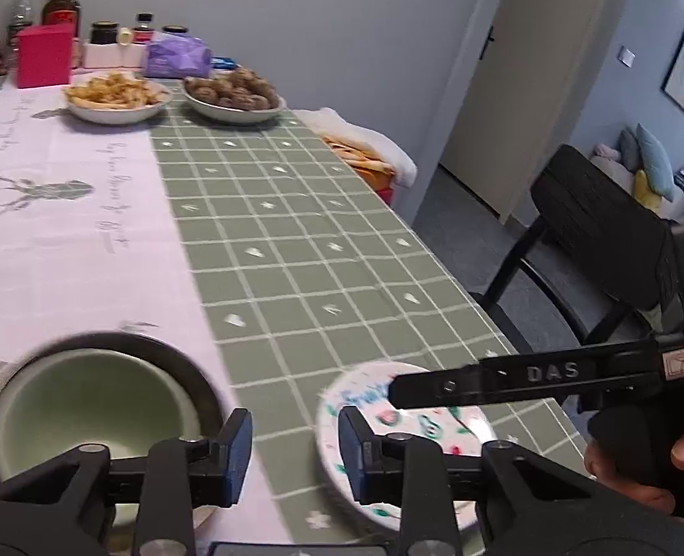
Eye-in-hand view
**Question:** What's the range from the camera to point (509, 50) in metres? Just the number.
**Answer:** 2.46

**Question:** Point (465, 239) vs point (345, 496): how much deeper into the scene is the first in metres? Just the number.
**Answer:** 2.05

**Question:** Seen from the camera, which is farther off, point (122, 155) or point (339, 10)?
**Answer:** point (339, 10)

**Question:** What's the camera depth reading for point (566, 19) in metres? Just the number.
**Answer:** 2.05

